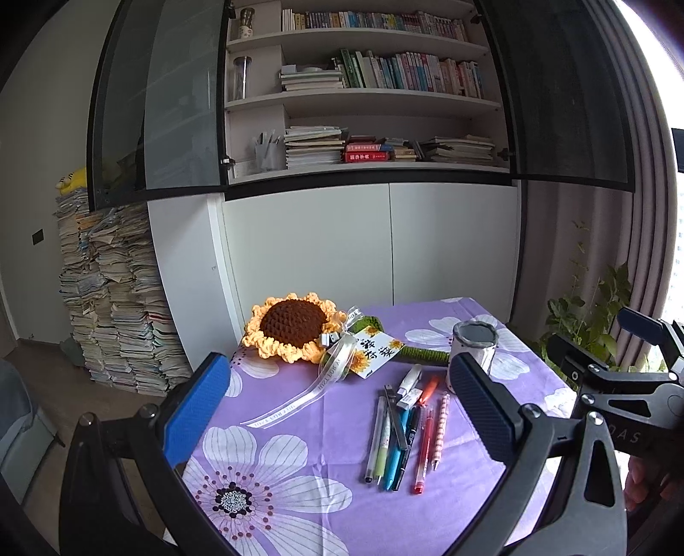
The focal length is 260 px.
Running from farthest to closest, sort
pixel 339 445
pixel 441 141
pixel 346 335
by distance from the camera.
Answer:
pixel 441 141 > pixel 346 335 > pixel 339 445

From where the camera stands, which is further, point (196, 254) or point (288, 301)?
point (196, 254)

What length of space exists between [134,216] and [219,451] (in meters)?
0.868

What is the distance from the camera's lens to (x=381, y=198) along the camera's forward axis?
2.500ft

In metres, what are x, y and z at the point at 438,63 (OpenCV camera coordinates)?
(0.385, -0.872, 0.736)

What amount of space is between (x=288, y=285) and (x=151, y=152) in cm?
64.2

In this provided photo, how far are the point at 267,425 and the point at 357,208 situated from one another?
24.82 inches

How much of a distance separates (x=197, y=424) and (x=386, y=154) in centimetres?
82.0

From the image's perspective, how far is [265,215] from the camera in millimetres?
747

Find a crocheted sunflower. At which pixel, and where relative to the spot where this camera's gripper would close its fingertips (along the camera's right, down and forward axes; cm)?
(294, 327), offset (-8.7, 5.2, 33.1)

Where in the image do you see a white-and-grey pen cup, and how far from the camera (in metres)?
[474, 347], 0.307 metres

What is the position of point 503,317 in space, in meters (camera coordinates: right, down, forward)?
(0.680, 0.159, 0.957)

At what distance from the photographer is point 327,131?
0.734 meters

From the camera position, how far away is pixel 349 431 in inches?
12.02

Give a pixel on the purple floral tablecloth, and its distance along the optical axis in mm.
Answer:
[307,483], 228 mm

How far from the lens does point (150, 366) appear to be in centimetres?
91.5

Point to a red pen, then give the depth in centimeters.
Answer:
(423, 453), 25.2 centimeters

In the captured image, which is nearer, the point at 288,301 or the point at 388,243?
the point at 288,301

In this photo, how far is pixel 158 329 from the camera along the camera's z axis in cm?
86.8

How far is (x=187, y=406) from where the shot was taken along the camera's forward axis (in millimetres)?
71

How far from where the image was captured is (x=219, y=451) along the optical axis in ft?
0.865

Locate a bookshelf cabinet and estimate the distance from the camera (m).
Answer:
[363,94], 0.698 m
